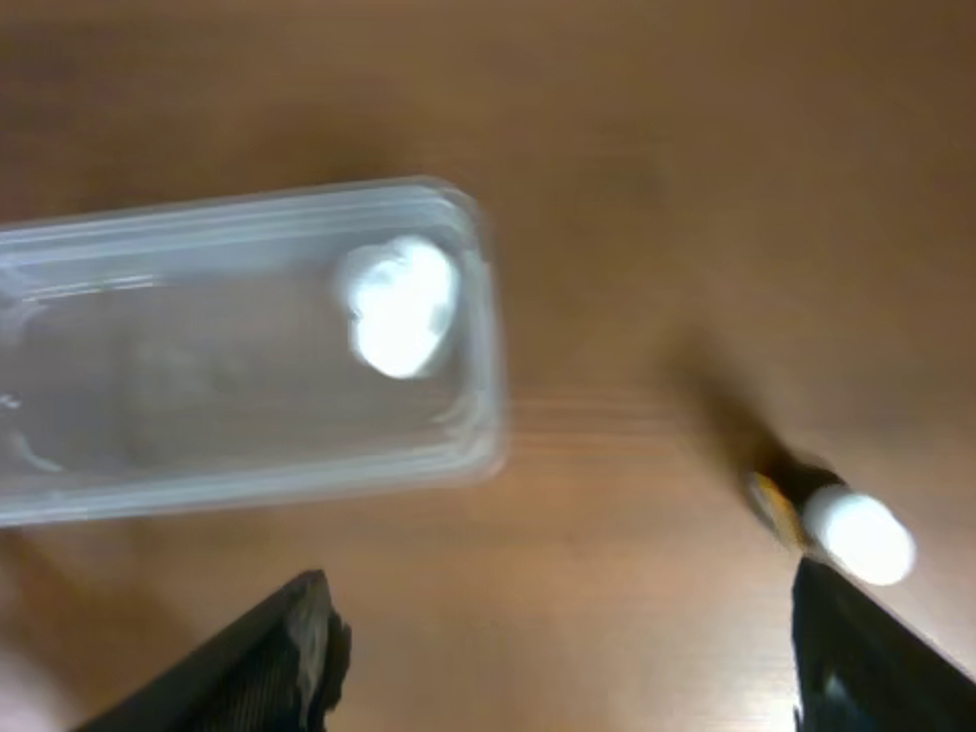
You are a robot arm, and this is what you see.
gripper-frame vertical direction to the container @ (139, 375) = Down
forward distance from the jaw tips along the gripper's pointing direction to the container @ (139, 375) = 28.6 cm
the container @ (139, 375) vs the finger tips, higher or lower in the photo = Higher
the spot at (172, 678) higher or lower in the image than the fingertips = Lower
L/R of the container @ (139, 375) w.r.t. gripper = Left
